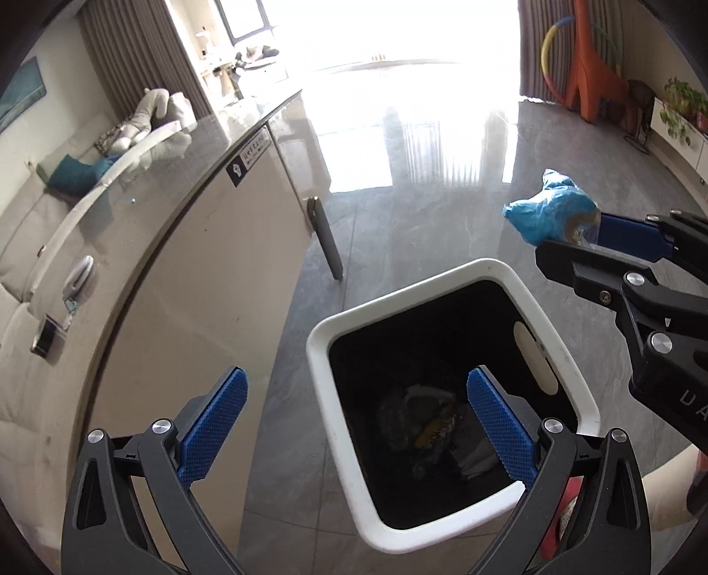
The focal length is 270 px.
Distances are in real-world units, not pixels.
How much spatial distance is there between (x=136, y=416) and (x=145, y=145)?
174.1 centimetres

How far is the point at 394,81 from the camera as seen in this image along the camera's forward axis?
6.052 ft

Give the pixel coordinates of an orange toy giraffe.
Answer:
[592, 75]

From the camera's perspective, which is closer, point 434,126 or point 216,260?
point 216,260

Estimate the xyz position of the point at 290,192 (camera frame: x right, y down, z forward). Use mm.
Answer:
(-98, -159, 385)

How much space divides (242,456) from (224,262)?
22.2 centimetres

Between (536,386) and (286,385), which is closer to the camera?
(536,386)

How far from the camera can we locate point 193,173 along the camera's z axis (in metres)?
0.221

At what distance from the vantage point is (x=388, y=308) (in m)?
0.233

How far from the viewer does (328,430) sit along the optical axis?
0.181 metres

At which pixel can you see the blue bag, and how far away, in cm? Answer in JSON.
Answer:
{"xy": [549, 212], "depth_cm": 8.5}

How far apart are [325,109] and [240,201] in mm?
1792

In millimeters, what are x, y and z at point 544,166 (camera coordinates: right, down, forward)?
(706, -486, 755)

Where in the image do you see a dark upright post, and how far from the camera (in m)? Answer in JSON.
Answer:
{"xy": [325, 239], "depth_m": 0.525}

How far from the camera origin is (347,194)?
841 mm

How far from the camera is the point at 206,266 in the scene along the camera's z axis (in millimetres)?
222

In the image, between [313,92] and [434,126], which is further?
[313,92]

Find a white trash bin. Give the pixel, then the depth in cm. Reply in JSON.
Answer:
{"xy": [571, 376], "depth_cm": 16.0}

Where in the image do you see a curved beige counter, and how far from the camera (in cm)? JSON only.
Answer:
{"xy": [190, 265], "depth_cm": 20.2}

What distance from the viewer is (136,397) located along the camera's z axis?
13.8 centimetres

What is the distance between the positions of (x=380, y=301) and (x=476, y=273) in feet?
0.300

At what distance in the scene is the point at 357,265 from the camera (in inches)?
25.61
